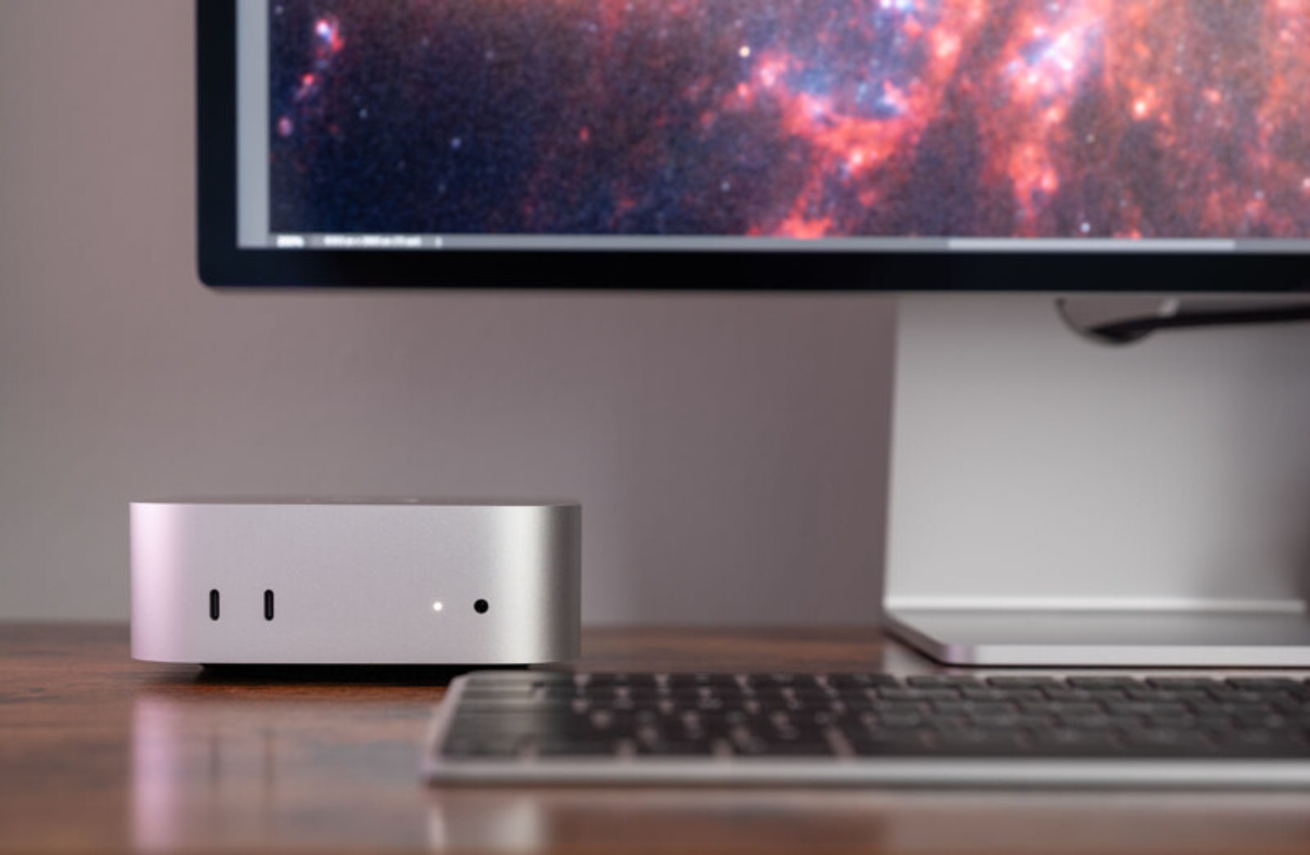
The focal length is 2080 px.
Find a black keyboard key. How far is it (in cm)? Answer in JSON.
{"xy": [1183, 682], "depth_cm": 50.3}
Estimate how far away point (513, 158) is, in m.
0.609
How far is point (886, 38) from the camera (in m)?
0.613
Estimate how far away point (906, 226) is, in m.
0.614
